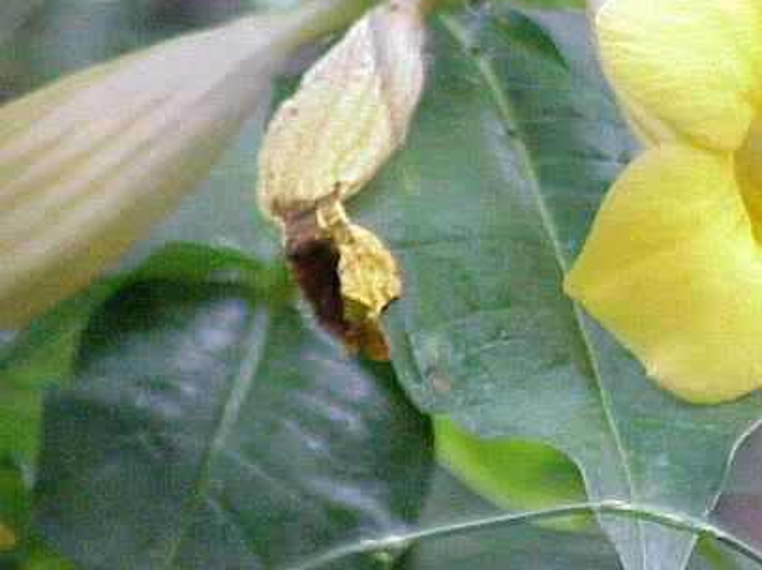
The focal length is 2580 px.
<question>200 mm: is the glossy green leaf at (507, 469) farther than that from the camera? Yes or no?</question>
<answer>Yes</answer>
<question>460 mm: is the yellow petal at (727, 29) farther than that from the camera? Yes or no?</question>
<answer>No</answer>
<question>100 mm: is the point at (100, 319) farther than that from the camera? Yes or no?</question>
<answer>Yes</answer>
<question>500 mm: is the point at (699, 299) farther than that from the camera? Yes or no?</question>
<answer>No</answer>
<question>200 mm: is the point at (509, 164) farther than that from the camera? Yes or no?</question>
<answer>Yes</answer>
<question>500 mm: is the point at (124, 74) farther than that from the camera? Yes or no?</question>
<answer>No</answer>
